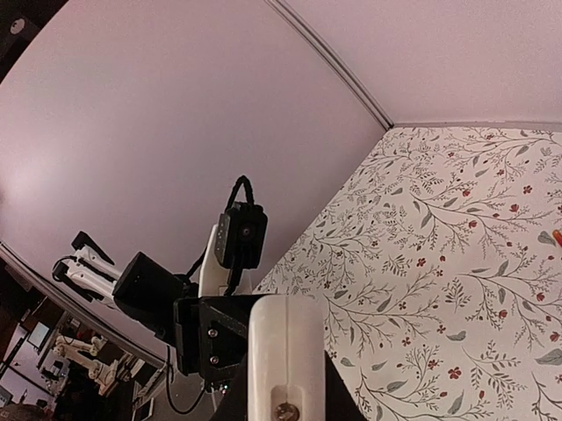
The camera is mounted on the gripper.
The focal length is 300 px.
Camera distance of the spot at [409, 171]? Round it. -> 25 inches.
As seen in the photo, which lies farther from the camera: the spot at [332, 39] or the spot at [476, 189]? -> The spot at [332, 39].
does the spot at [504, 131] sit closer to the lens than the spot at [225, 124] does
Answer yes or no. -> Yes.
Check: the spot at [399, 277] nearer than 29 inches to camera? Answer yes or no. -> Yes.
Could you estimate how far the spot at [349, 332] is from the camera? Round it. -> 18 inches.
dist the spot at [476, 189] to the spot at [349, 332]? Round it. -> 13 inches.
